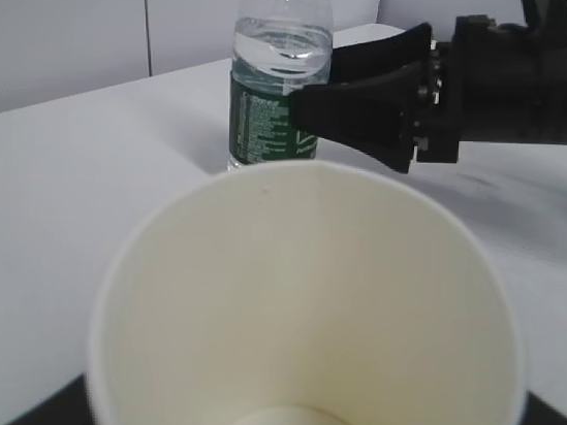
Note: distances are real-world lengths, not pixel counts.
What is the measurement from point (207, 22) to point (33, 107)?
0.642ft

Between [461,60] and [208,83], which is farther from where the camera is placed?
[208,83]

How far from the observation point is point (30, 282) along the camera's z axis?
0.805ft

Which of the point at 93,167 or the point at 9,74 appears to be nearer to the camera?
the point at 93,167

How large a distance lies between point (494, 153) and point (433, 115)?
0.189m

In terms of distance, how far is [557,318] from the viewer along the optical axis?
266mm

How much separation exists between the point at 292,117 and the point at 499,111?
0.352 ft

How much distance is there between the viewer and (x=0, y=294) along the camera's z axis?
23.7 centimetres

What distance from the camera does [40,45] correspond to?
0.400m

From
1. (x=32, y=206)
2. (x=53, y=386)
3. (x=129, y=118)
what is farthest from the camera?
(x=129, y=118)

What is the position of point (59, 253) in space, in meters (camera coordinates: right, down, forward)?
(-0.114, 0.021, 0.263)

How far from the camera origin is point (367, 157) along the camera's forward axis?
0.391 meters

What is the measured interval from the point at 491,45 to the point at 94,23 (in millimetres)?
316

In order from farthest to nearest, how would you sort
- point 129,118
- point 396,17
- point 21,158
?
1. point 396,17
2. point 129,118
3. point 21,158

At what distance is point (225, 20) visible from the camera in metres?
0.520

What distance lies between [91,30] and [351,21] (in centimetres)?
38.9

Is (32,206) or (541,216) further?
(541,216)

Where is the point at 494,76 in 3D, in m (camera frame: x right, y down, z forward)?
(0.105, -0.068, 0.253)

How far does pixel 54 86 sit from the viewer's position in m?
0.423

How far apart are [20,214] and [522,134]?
0.273 metres

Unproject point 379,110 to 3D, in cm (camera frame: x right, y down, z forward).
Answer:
(5.0, -5.3, 26.4)

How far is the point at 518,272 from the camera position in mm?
294

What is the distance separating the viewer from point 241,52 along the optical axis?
27.2 cm
